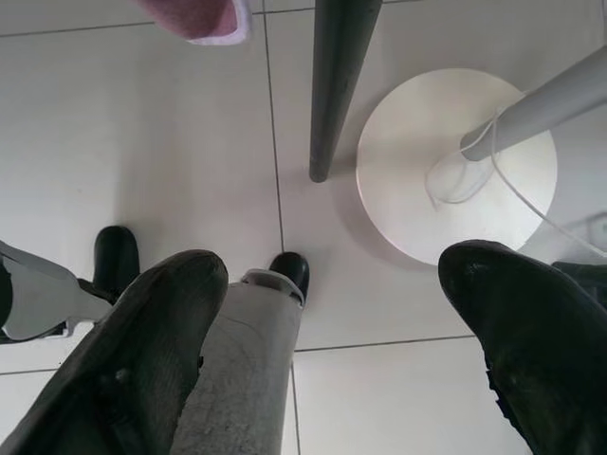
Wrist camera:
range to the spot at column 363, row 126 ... 24.6 inches
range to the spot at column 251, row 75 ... 25.0 inches
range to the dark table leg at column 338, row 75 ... 7.8 inches
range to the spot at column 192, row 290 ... 3.3 inches
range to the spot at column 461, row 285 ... 3.6 inches
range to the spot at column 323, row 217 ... 24.6 inches
